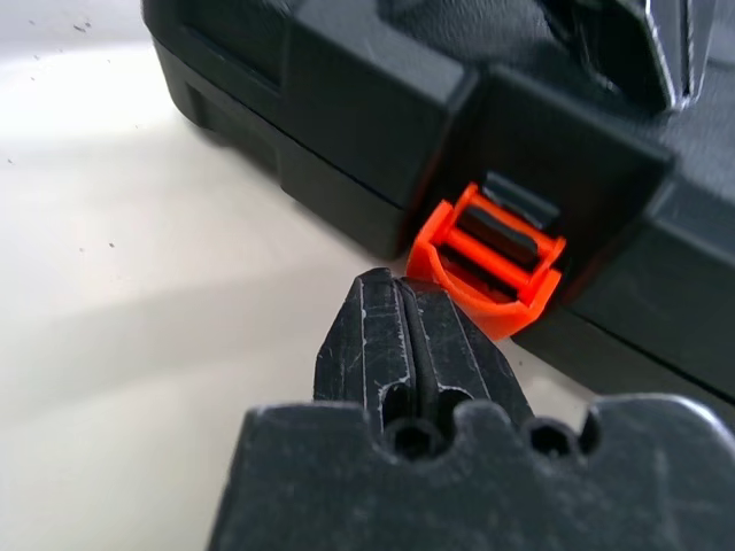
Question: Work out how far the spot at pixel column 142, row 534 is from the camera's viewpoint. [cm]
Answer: Approximately 8.8 centimetres.

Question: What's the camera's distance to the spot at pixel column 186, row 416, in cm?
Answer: Approximately 10.1 centimetres.

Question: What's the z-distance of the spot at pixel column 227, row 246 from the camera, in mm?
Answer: Approximately 128 millimetres.

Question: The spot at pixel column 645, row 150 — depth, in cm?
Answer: Approximately 8.1 centimetres.

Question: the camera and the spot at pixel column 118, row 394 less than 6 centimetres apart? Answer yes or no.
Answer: No.

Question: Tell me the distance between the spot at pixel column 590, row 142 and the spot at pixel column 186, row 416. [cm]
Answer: Approximately 10.0 centimetres.

